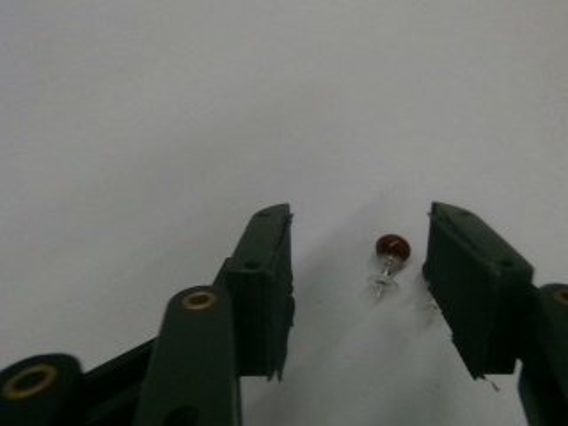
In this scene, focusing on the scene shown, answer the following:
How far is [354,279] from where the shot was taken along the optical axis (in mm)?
127

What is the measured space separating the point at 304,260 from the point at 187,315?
68mm

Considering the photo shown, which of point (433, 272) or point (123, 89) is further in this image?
point (123, 89)

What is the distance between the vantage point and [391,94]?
16.5 cm

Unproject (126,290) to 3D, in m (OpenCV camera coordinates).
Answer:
(-0.051, 0.025, 0.130)

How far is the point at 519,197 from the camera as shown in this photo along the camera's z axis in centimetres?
13.7

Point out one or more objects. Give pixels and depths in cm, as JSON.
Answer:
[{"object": "small push pin", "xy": [387, 261], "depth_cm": 12.9}]

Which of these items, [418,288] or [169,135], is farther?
[169,135]

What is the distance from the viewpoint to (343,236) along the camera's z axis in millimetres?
134

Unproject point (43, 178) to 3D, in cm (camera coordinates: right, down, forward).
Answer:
(-9.0, -1.3, 15.4)

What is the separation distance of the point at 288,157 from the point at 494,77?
10.3cm

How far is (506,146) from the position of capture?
14.8cm

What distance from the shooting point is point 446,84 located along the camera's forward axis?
0.17m

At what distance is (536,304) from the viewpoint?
0.210 feet

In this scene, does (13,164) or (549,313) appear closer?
(549,313)

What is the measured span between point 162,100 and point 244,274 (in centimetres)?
12.3

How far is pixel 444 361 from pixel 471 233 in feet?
0.17

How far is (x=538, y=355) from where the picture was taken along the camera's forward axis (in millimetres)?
62
